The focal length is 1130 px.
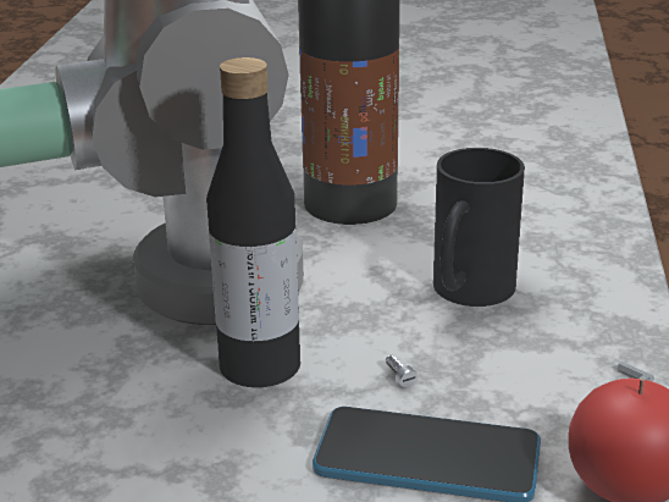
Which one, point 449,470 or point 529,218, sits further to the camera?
point 529,218

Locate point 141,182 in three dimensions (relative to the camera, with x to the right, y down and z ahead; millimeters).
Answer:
(-145, -51, 848)

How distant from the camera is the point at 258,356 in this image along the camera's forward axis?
0.798 metres

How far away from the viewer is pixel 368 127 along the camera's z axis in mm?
987

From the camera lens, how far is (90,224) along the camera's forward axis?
1.039 metres

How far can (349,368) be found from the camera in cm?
83.1

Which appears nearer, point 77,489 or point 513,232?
point 77,489

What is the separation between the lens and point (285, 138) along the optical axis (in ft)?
3.956

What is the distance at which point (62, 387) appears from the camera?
2.675ft

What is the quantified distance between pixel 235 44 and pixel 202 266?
0.189 m

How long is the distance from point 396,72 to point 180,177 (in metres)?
0.239

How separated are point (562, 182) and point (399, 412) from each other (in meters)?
0.406

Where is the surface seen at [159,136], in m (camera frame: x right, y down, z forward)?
(-0.129, -0.084, 0.834)

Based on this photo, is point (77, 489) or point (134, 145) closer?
point (77, 489)

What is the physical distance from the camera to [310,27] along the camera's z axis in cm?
95.6

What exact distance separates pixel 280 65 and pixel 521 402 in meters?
0.293

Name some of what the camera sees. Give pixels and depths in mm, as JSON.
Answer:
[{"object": "phone", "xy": [430, 454], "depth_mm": 729}, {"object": "bottle", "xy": [253, 238], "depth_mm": 753}, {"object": "bolt", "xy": [402, 371], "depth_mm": 801}, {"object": "mug", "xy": [477, 226], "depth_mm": 868}]

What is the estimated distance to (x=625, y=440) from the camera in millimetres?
657
